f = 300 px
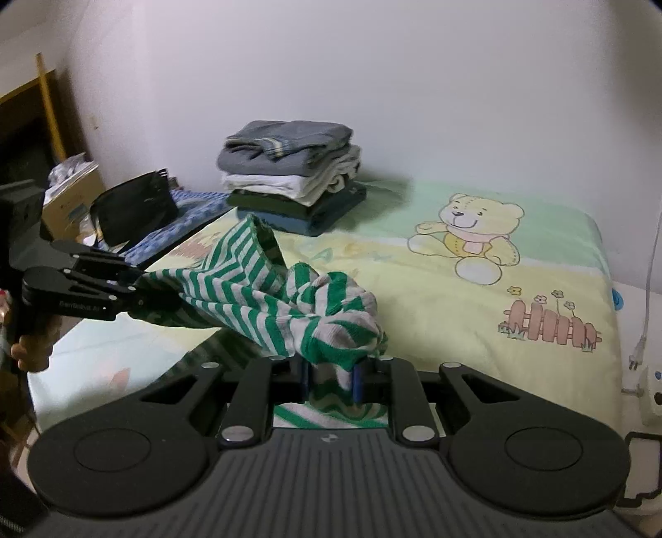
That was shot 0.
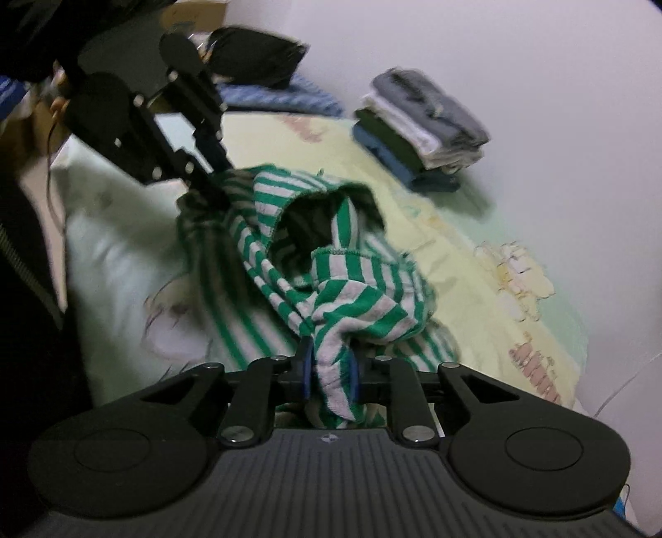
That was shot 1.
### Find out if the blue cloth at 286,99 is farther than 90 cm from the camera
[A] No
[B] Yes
A

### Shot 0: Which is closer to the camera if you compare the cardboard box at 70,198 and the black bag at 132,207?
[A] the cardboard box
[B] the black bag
B

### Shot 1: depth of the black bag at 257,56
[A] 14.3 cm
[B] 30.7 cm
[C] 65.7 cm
C

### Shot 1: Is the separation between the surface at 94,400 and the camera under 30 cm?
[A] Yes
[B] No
A

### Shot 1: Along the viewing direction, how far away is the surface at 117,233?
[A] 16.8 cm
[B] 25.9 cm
B

